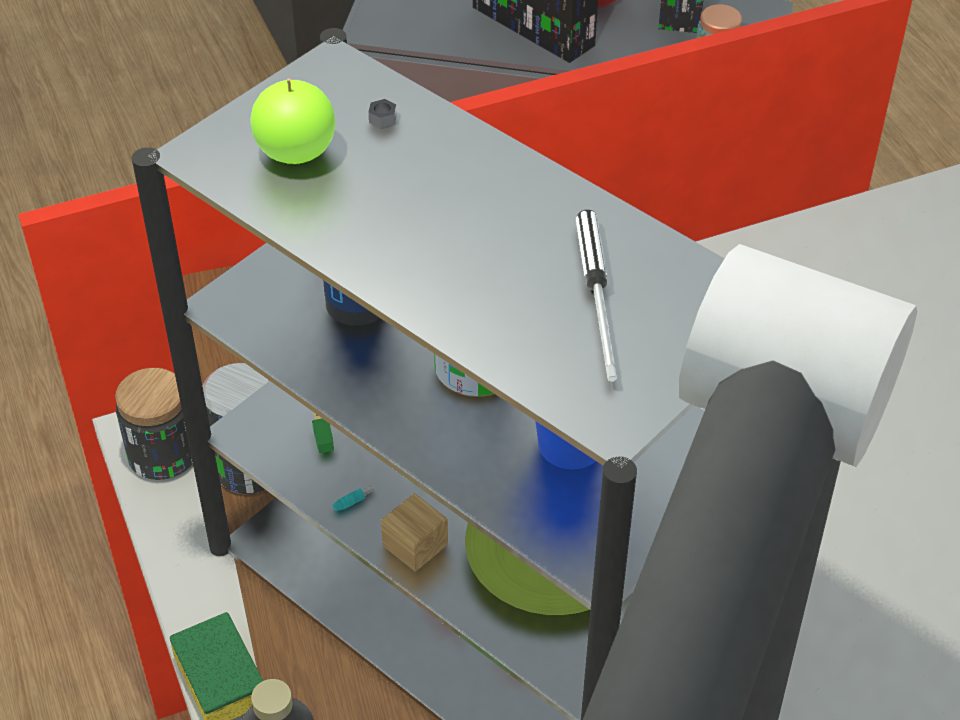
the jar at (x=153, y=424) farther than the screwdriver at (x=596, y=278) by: 0.45 meters.
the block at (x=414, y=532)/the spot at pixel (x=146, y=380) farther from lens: The spot at pixel (x=146, y=380).
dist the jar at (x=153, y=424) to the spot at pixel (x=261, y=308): 0.28 meters.
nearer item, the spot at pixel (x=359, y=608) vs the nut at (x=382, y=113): The nut at (x=382, y=113).
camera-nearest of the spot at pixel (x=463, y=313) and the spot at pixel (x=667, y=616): The spot at pixel (x=667, y=616).
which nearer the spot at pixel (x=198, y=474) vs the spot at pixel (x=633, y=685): The spot at pixel (x=633, y=685).
